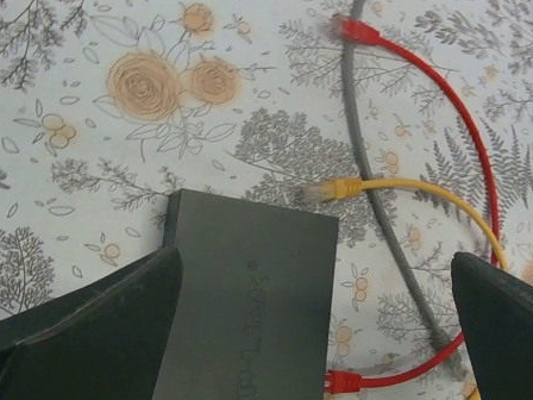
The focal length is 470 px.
Is the gripper pointing at the red plug near x=353, y=30 tightly enough, meaning within 3 cm? Write 1 for yes and 0 for no. -> 0
Could you estimate how far the red plug near x=353, y=30 is from the camera? -> The depth of the red plug near x=353, y=30 is 32.2 cm.
